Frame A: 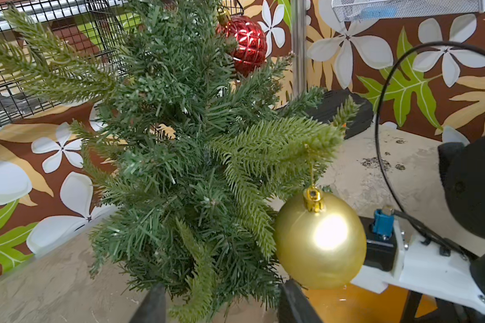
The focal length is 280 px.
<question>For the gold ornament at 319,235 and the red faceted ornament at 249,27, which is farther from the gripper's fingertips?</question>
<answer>The red faceted ornament</answer>
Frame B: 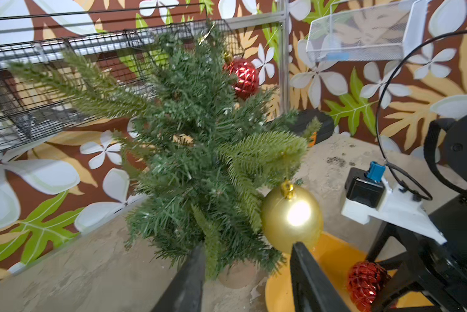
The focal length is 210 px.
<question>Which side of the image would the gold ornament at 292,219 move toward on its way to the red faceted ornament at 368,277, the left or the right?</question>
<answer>Right</answer>
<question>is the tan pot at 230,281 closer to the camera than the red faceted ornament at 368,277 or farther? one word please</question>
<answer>Farther</answer>
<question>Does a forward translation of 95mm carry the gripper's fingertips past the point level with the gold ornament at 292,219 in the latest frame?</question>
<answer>Yes</answer>
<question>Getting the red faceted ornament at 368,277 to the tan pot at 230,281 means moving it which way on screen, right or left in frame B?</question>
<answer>Left</answer>
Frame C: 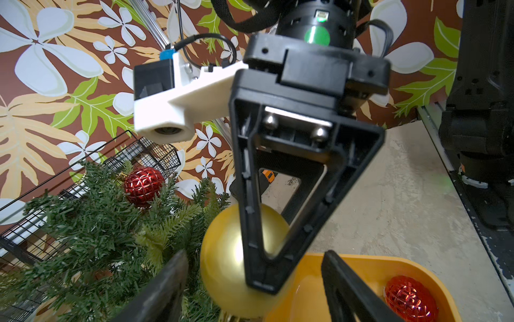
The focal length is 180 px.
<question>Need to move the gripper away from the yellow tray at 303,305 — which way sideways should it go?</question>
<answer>Left</answer>
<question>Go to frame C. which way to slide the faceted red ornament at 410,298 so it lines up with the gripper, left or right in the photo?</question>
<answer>Left</answer>
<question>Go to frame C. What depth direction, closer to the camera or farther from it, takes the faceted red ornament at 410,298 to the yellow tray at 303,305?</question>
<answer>Farther</answer>
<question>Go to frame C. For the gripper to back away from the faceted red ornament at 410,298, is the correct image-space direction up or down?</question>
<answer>Up</answer>
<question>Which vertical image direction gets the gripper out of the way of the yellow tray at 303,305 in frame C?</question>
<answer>Up</answer>
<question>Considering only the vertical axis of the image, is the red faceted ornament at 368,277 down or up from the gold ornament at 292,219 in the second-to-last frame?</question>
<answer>Down</answer>
